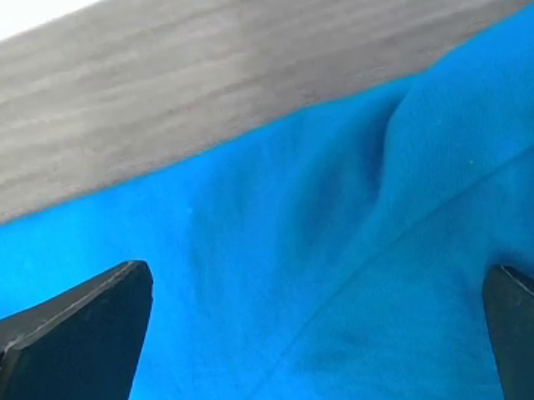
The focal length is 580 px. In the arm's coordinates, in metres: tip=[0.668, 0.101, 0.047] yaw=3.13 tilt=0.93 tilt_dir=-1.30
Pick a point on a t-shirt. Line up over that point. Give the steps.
T-shirt: pixel (339, 344)
Spot straight below the gripper: (325, 274)
Gap right in the picture: about 0.002 m
Gap up in the picture: about -0.020 m
Picture right, in the arm's axes = (cos(yaw), sin(yaw)) = (cos(3.13), sin(3.13)) = (-1.000, 0.012)
Picture up, in the arm's axes = (-sin(yaw), cos(yaw)) = (-0.012, -1.000)
Move = gap right * picture right + gap up * picture up = 0.002 * (-1.000, 0.012) + (-0.020) * (-0.012, -1.000) = (-0.002, 0.020) m
Target = tip + move = (0.668, 0.101) + (-0.002, 0.020) = (0.666, 0.121) m
Distance to move = sqrt((-0.002)^2 + 0.020^2) = 0.02010 m
Lined up to begin with (within 0.02 m)? 0.02010 >= 0.02, so no
